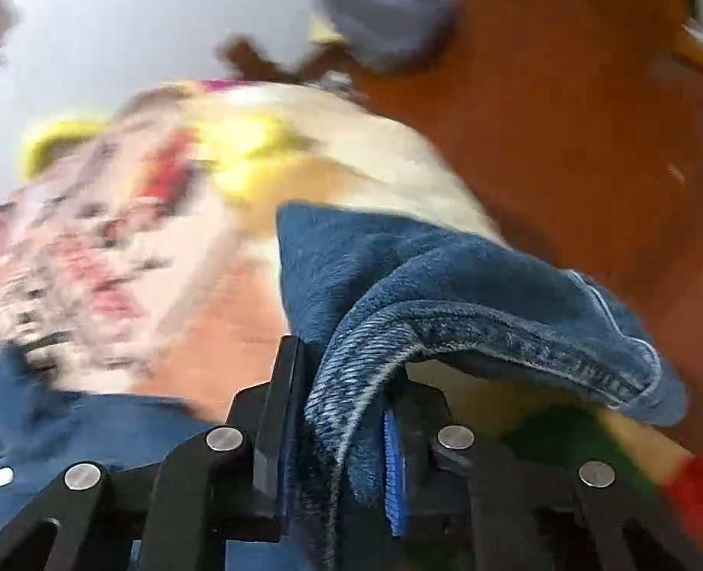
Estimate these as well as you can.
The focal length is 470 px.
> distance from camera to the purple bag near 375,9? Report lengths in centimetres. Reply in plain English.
Somewhere near 118.8 centimeters.
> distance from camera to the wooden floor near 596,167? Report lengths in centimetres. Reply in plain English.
Somewhere near 84.1 centimeters.
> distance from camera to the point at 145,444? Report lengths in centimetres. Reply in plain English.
Somewhere near 29.5 centimeters.
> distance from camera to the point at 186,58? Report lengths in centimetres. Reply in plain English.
Somewhere near 130.1 centimeters.
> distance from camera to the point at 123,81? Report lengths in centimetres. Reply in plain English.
Somewhere near 125.7 centimeters.
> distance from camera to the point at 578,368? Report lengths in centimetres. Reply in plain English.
Somewhere near 10.7 centimeters.
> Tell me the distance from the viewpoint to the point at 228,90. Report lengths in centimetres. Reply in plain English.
63.1 centimeters from the camera.
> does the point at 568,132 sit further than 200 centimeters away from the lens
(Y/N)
N
